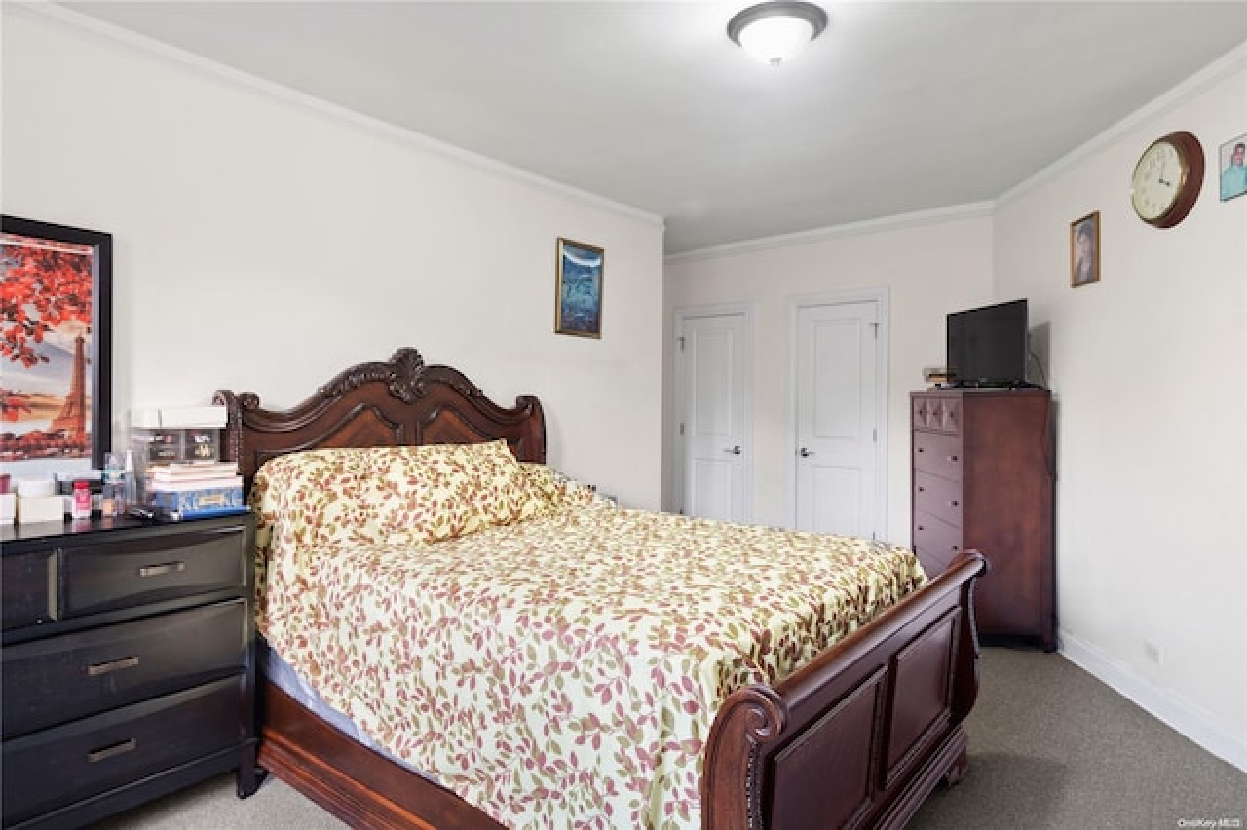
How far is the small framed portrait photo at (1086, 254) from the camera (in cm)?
353.9
